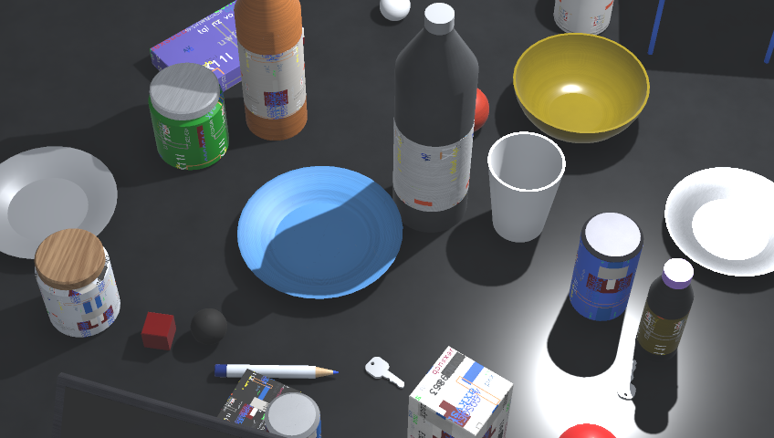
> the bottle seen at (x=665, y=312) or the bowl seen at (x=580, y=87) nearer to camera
bottle
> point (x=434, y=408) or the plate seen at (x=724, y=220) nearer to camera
point (x=434, y=408)
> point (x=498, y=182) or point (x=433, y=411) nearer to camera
point (x=433, y=411)
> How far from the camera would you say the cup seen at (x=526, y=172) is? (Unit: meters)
1.60
